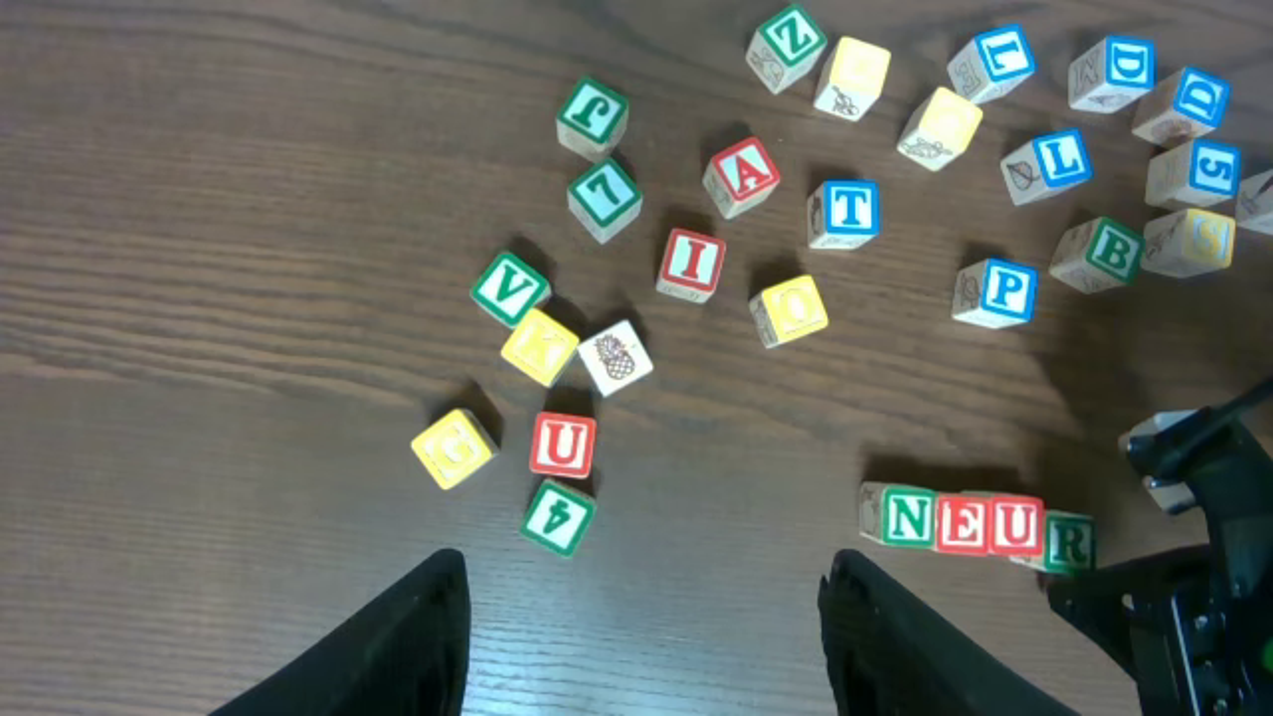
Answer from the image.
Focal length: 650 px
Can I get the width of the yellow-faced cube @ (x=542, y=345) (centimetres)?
3.1 cm
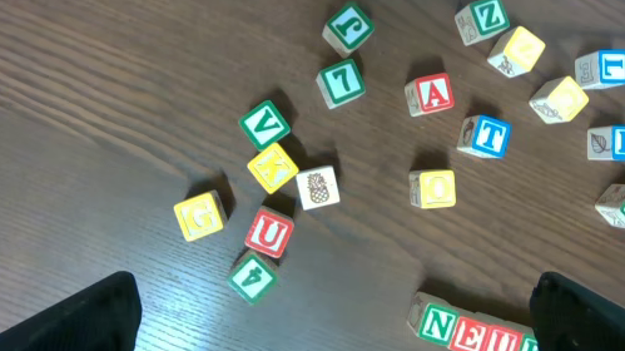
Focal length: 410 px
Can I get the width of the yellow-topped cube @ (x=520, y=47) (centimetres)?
3.7 cm
